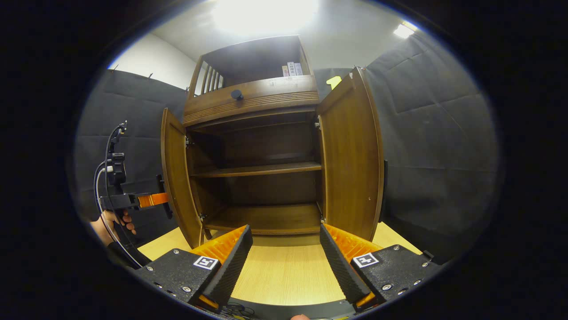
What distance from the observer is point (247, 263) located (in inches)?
16.91

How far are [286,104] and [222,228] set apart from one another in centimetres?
61.6

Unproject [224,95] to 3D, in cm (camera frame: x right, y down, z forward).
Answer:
(-22.0, -27.8, 42.8)

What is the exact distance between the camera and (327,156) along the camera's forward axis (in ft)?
1.464

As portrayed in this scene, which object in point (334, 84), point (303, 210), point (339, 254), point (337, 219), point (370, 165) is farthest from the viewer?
point (334, 84)

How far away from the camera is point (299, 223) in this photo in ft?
1.867

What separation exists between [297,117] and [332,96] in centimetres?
24.9

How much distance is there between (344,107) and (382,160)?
0.161 metres

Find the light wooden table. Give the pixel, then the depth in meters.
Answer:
[284,271], 0.379 meters

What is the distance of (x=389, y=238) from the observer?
0.423 metres

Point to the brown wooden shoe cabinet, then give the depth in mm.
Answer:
(257, 95), 436 mm

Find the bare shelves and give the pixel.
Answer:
[262,170]

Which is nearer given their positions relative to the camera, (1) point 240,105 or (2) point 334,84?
(1) point 240,105

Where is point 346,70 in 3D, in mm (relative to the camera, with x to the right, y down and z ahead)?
(627, -1079, 1062)

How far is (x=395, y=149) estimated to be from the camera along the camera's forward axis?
0.722 meters

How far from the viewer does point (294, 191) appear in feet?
2.747

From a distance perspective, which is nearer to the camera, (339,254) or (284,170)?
(339,254)

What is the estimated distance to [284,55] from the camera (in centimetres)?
60.4

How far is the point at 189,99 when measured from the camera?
1.387 feet

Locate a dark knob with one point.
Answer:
[236, 94]

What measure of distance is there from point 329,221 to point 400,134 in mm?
744
